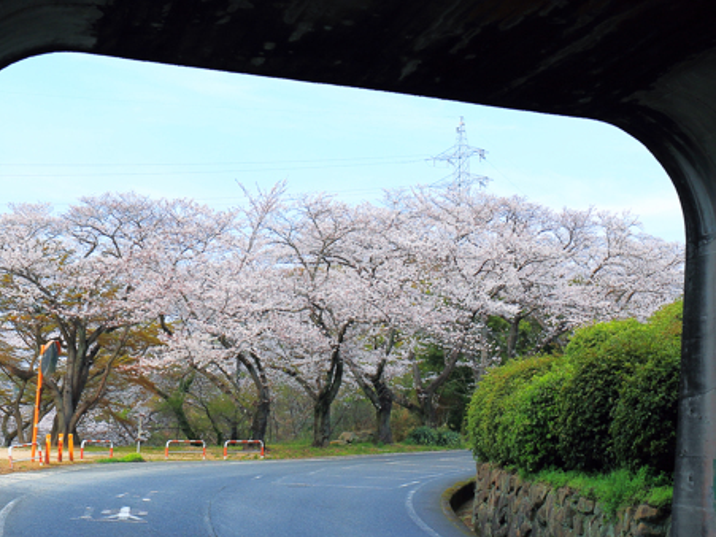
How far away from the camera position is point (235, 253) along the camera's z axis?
4256cm

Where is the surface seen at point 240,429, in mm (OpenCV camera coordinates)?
(-5195, 7107, 44783)

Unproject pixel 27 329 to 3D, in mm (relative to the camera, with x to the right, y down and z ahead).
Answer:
(-12712, 2356, 38826)

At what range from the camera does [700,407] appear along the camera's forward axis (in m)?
9.51

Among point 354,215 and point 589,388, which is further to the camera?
point 354,215

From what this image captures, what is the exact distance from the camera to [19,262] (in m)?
37.2

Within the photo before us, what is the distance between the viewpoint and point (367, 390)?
39.9m

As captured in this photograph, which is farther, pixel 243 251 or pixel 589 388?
pixel 243 251

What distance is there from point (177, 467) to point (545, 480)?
15062 mm

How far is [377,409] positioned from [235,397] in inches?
235

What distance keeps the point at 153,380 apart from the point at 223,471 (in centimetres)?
1678

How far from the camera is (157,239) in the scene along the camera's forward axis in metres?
40.3

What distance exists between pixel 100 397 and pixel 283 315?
26.9 feet

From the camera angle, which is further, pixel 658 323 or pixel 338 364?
pixel 338 364

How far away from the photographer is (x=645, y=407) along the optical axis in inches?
434

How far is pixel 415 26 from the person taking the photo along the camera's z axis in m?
7.26

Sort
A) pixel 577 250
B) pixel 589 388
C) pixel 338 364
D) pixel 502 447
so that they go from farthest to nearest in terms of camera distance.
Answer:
1. pixel 577 250
2. pixel 338 364
3. pixel 502 447
4. pixel 589 388

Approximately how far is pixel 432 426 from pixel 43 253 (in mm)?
16565

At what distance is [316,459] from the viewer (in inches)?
1232

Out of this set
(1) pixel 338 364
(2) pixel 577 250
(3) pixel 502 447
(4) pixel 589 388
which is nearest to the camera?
(4) pixel 589 388

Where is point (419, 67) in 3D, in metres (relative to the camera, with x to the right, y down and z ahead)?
(0.49, -1.59, 8.16)

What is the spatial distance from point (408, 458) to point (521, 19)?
86.7 ft

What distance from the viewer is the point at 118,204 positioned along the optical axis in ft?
132
